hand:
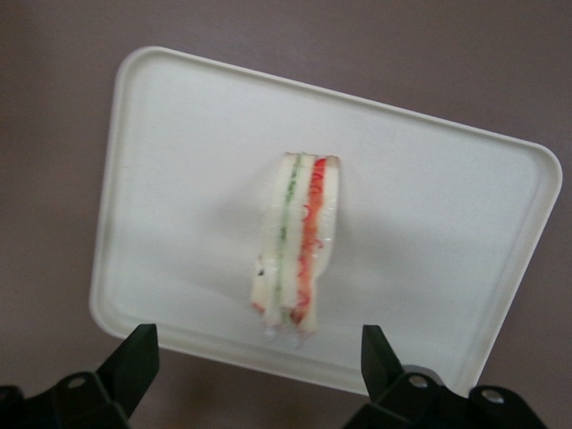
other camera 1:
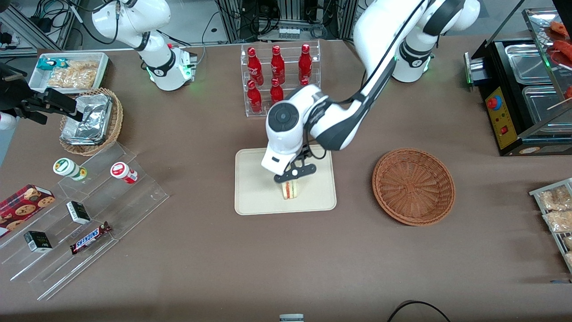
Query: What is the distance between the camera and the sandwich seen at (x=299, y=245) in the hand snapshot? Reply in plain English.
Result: Somewhere near 27.2 cm.
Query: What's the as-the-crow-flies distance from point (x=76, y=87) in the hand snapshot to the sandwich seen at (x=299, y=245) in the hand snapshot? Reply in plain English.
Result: I get 23.2 cm.
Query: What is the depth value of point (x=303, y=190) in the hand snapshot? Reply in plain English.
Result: Around 26.9 cm.
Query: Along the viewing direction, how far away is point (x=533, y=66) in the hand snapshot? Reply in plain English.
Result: It's about 27.3 cm away.
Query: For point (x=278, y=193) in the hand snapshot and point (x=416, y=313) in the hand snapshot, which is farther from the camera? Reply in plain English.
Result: Point (x=416, y=313) in the hand snapshot is more distant.
